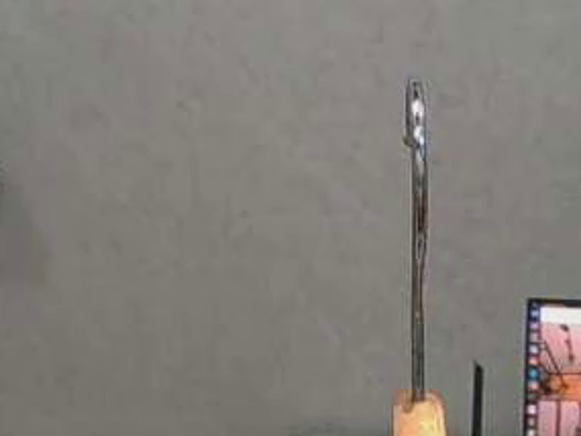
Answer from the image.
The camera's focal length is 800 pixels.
the depth at the point at [551, 70]? Use a full sentence.
Answer:
Looking through the camera, the point at [551, 70] is about 1.113 m away.
How long would a straight line from the point at [68, 369] to the point at [573, 271] be? Use a full sentence.
Answer:
distance from the point at [68, 369] to the point at [573, 271] is roughly 0.788 m
Depth of the point at [573, 271] from the viewer? Use a full sentence.
Answer:
From where the picture was taken, the point at [573, 271] is about 1.130 m away.
How far do you reckon the point at [512, 388] is from the point at [551, 70]? Use a full sentence.
Answer:
The 3D distance between the point at [512, 388] and the point at [551, 70] comes to 0.465 m.
what depth is the point at [68, 369] at
Use a full sentence.
Answer:
The distance from the camera to the point at [68, 369] is 1.274 m.
Find out if the point at [512, 388] is farther than 2 m from the camera
Answer:
no
Tell me how far into the scene the point at [496, 39] sits, measured from the camera. Use a full sentence.
Answer:
Seen from the camera, the point at [496, 39] lies at a depth of 1.123 m.
How distant is the point at [266, 337] from the point at [347, 66]? Use a full sentence.
Answer:
distance from the point at [347, 66] to the point at [266, 337] is roughly 0.417 m
